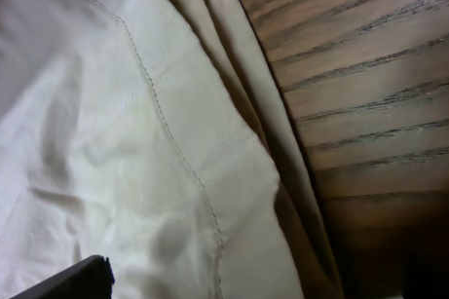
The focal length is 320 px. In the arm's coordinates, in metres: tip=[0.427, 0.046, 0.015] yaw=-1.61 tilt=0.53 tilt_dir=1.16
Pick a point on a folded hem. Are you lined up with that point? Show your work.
Folded hem: pixel (295, 217)
Spot straight below the gripper: (286, 242)
Offset right in the picture ≈ 0.002 m
Offset up in the picture ≈ 0.009 m
Picture right, in the arm's axes = (cos(yaw), sin(yaw)) = (cos(-1.61), sin(-1.61)) = (-0.039, -0.999)
Picture up, in the arm's axes = (-sin(yaw), cos(yaw)) = (0.999, -0.039)
Move = offset right × picture right + offset up × picture up = 0.002 × (-0.039, -0.999) + 0.009 × (0.999, -0.039) = (0.009, -0.002) m
Target = tip + move = (0.427, 0.046) + (0.009, -0.002) = (0.436, 0.044) m
Length of the move = √(0.009² + (-0.002)²) = 0.009 m
Lined up (within 0.02 m)? 0.009 < 0.02, so yes
